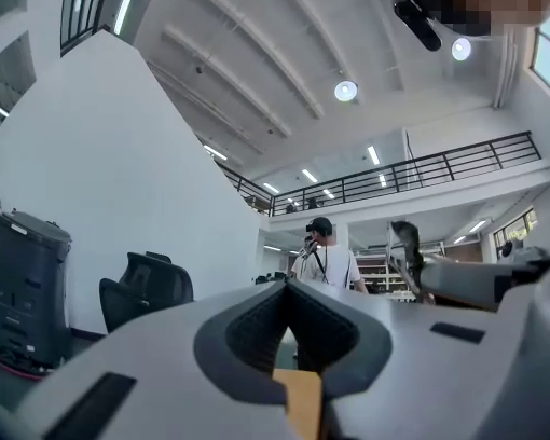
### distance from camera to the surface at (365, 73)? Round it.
127 inches

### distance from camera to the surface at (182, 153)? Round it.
79 inches

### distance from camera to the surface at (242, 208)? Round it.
111 inches

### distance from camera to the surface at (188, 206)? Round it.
79 inches

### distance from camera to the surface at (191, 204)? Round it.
81 inches

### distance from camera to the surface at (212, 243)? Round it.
89 inches

